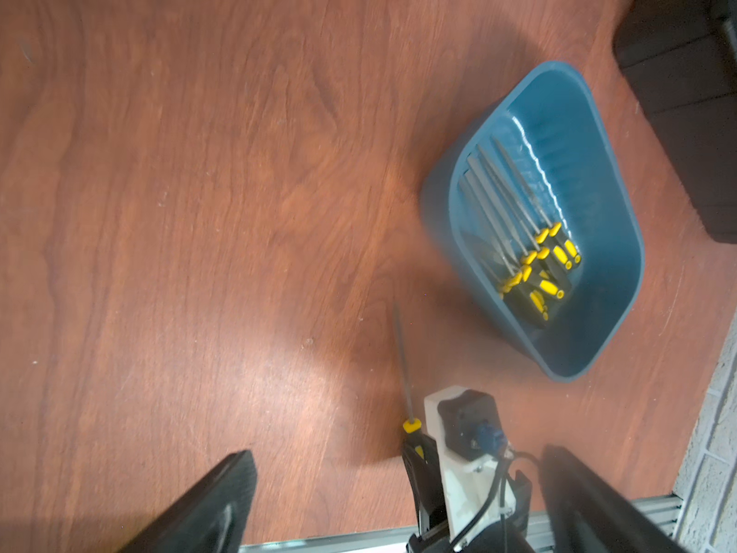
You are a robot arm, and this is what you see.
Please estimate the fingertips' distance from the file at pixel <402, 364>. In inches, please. 8 inches
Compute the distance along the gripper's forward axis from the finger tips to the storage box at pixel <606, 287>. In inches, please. 9 inches
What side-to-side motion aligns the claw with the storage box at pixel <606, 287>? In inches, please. 9 inches to the right
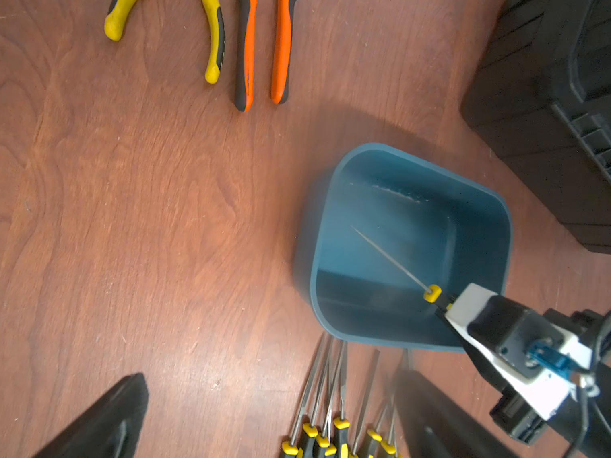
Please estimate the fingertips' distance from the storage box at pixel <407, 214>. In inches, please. 12 inches
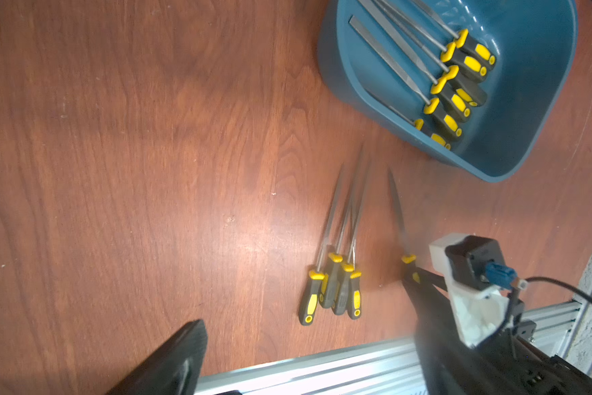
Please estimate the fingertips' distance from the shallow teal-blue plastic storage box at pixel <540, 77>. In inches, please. 12 inches
